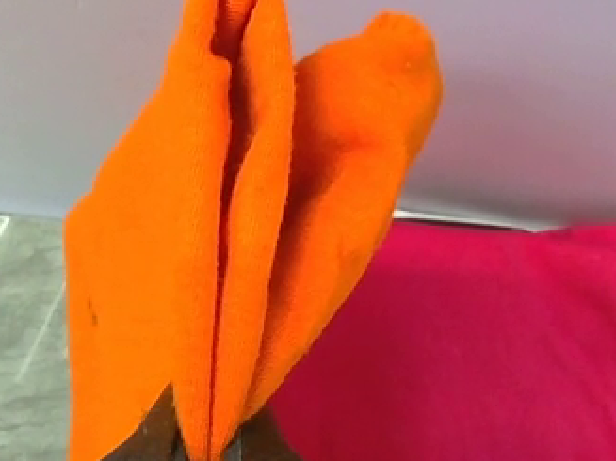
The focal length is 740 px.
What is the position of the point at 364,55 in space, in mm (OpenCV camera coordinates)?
(9, -29, 127)

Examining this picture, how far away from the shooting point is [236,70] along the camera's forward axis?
0.116m

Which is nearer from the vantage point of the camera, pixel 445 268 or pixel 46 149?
pixel 46 149

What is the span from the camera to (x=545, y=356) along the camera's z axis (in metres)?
0.350

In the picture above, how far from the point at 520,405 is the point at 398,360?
6.0cm

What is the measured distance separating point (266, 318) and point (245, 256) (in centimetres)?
1.3

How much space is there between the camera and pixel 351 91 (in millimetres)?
124

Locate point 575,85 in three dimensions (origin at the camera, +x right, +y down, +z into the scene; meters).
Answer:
(0.091, -0.049, 0.268)

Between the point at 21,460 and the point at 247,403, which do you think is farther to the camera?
the point at 21,460

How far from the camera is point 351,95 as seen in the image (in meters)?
0.124

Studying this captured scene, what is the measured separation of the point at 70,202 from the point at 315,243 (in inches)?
11.81

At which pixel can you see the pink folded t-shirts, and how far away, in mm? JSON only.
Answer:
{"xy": [483, 377], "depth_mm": 340}

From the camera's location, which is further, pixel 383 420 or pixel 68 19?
pixel 383 420

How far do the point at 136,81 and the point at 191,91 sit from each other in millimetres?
174

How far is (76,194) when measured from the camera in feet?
1.235

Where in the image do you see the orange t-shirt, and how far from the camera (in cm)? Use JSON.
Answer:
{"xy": [200, 207], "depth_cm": 10.5}

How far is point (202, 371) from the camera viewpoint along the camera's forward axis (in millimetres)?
102

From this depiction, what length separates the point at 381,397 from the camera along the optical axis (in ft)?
1.073

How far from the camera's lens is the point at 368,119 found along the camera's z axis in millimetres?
124
